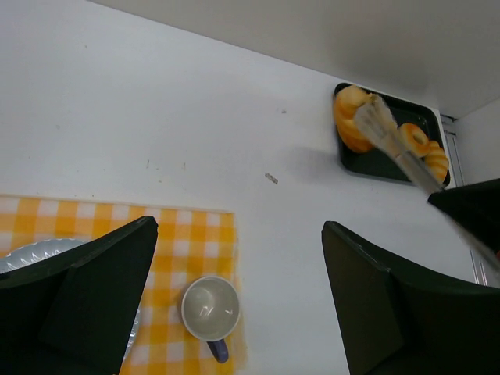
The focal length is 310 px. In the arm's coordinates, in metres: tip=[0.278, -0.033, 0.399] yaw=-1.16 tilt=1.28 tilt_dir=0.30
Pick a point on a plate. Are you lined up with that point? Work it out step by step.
Plate: at (37, 251)
Where the gripper would land if it went straight down: (157, 283)
Gap right in the picture ≈ -0.164 m
Gap up in the picture ≈ 0.031 m
Picture right, in the arm's axes = (cos(yaw), sin(yaw)) = (cos(-1.16), sin(-1.16)) = (0.399, -0.917)
Picture up, in the arm's axes = (-sin(yaw), cos(yaw)) = (0.917, 0.399)
Move = gap right × picture right + gap up × picture up = -0.164 × (0.399, -0.917) + 0.031 × (0.917, 0.399) = (-0.037, 0.163) m
Goal = tip + move = (0.278, -0.033) + (-0.037, 0.163) = (0.241, 0.130) m
Length of the move = √((-0.037)² + 0.163²) = 0.167 m
Lined up (within 0.02 m)? 0.167 ≥ 0.02, so no
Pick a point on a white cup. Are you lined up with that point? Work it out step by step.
White cup: at (211, 301)
Where the gripper would land if it went straight down: (157, 283)
Gap right in the picture ≈ 0.079 m
Gap up in the picture ≈ -0.024 m
Picture right, in the arm's axes = (cos(yaw), sin(yaw)) = (cos(-1.16), sin(-1.16)) = (0.399, -0.917)
Picture up, in the arm's axes = (-sin(yaw), cos(yaw)) = (0.917, 0.399)
Move = gap right × picture right + gap up × picture up = 0.079 × (0.399, -0.917) + (-0.024) × (0.917, 0.399) = (0.010, -0.082) m
Goal = tip + move = (0.278, -0.033) + (0.010, -0.082) = (0.288, -0.115) m
Length of the move = √(0.010² + (-0.082)²) = 0.083 m
Lined up (within 0.02 m)? 0.083 ≥ 0.02, so no
